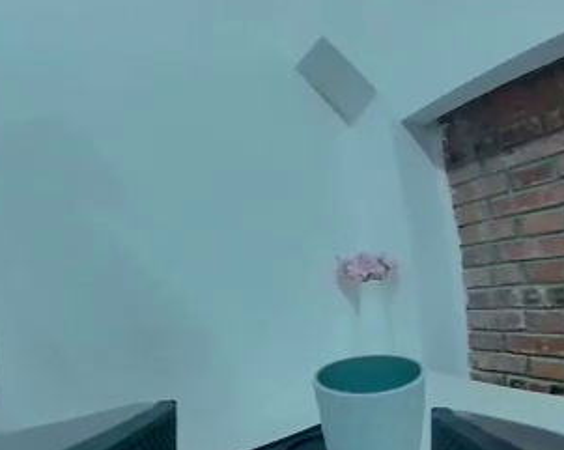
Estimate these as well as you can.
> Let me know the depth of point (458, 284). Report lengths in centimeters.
about 65 centimeters
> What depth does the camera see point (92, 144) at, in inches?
about 20 inches
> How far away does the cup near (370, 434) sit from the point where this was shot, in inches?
about 5 inches
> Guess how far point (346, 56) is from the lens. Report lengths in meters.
about 0.65 meters
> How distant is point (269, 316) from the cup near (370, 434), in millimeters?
about 469 millimeters
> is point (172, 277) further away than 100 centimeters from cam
no
